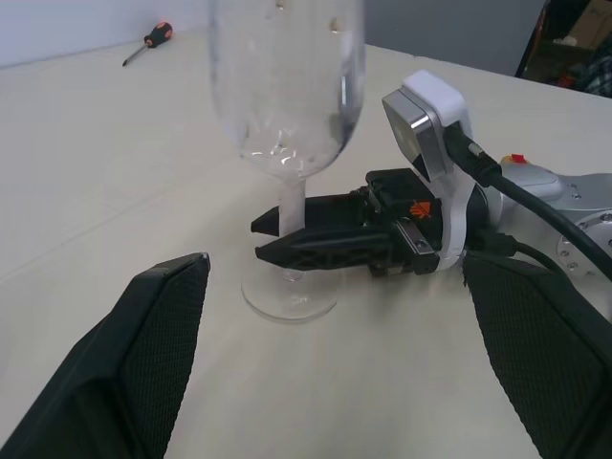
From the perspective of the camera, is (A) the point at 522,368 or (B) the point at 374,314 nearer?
(A) the point at 522,368

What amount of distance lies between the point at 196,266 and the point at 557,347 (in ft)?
0.254

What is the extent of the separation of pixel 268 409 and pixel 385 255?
104 millimetres

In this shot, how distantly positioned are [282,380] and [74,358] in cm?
15.4

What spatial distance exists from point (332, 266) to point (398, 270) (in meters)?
0.041

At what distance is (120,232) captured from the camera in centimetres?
27.3

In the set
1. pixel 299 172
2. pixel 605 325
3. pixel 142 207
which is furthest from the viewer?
pixel 142 207

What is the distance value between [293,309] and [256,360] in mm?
40

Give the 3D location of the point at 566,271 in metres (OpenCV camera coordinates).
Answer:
(0.166, 0.025, 0.236)

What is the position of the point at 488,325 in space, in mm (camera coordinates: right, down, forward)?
(44, 23, 89)

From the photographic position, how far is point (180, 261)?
3.63 inches

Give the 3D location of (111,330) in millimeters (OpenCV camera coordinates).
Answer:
(-33, 17, 63)

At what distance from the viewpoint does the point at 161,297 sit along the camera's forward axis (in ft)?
0.237

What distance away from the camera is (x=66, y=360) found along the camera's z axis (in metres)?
0.061

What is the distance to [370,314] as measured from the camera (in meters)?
0.236

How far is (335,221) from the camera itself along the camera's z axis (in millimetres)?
248

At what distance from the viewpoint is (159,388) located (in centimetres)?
6.9

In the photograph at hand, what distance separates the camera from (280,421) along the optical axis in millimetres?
184

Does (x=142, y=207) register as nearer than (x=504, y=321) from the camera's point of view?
No

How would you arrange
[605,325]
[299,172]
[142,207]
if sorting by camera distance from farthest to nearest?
[142,207]
[299,172]
[605,325]

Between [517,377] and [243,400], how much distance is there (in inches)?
5.76

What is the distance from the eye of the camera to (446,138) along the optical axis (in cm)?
17.1

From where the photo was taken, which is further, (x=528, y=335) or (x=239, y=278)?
(x=239, y=278)
